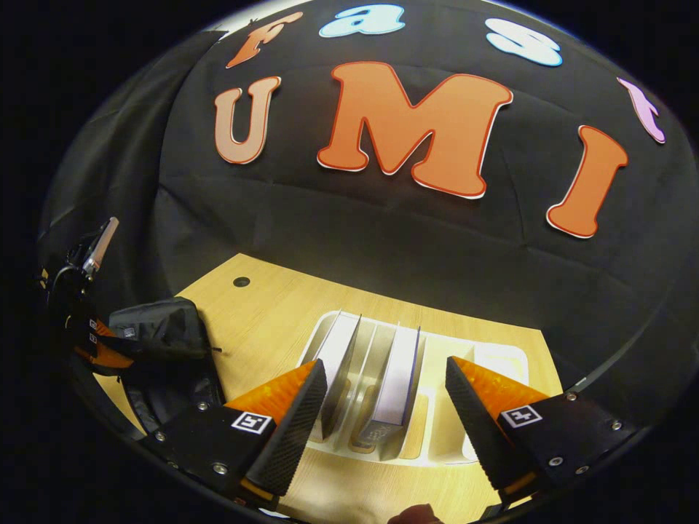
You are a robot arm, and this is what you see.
- the spot at (481, 116) depth (from camera): 283 millimetres
- the spot at (515, 223) depth (from camera): 377 millimetres
- the spot at (531, 118) depth (from camera): 241 millimetres
- the spot at (440, 189) depth (from camera): 404 millimetres
- the spot at (252, 405) depth (from camera): 85 millimetres
